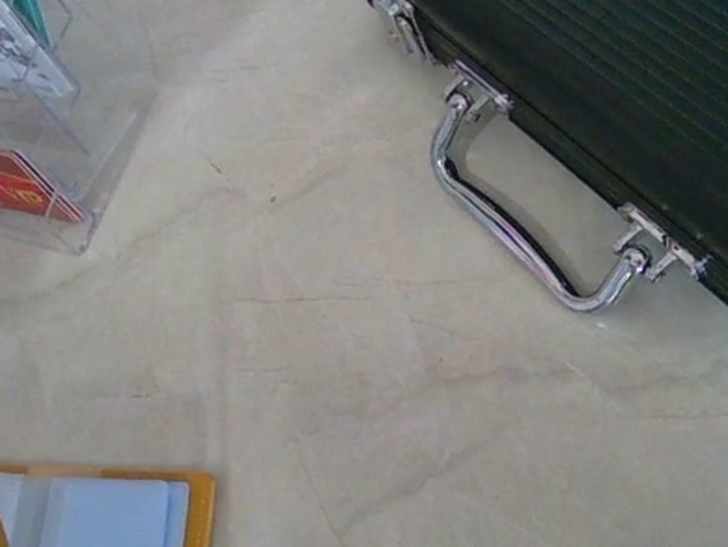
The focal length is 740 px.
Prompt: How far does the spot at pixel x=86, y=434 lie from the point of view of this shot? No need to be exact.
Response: That's 33 cm.

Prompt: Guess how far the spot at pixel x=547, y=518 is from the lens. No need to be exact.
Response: That's 26 cm.

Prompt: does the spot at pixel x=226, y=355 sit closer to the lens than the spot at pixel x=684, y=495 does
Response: No

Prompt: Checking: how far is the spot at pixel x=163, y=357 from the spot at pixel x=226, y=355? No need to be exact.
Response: The distance is about 3 cm.

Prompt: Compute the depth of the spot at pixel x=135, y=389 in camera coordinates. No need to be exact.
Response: About 33 cm.

